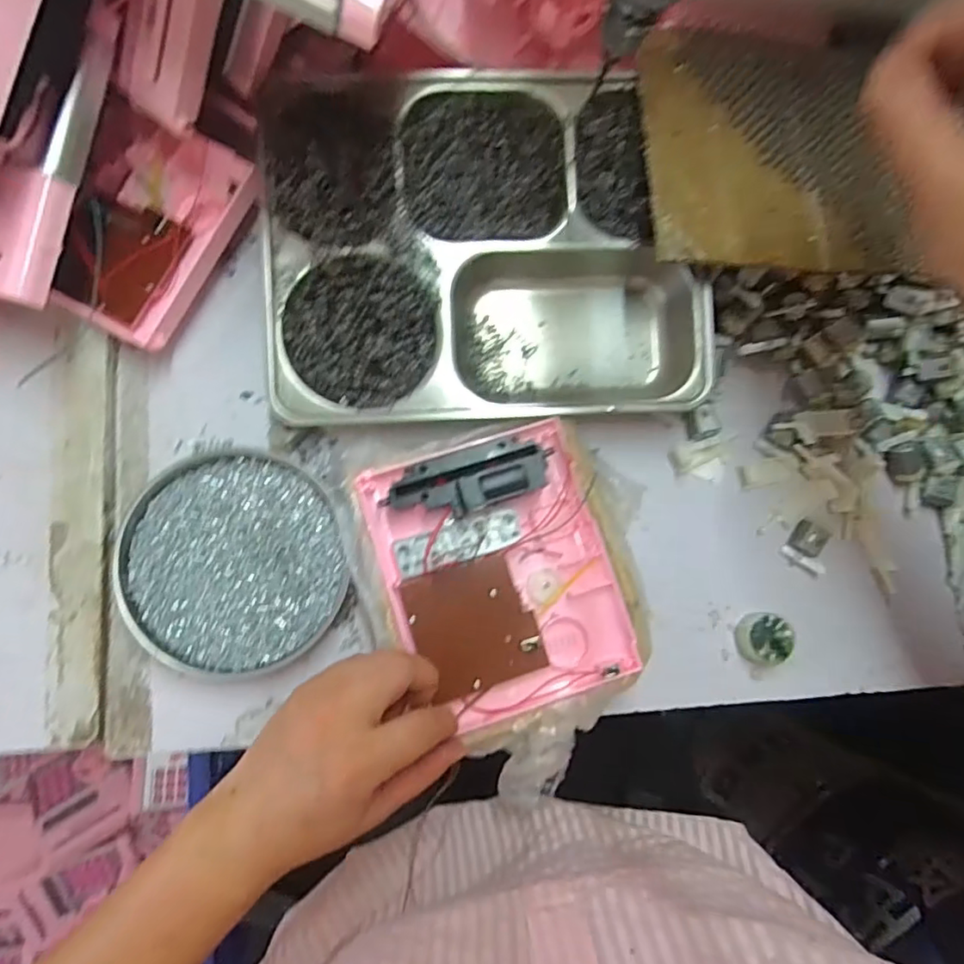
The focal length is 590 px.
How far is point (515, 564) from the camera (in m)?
0.330
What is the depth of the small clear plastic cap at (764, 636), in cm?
39.9
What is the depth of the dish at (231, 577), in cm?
36.4
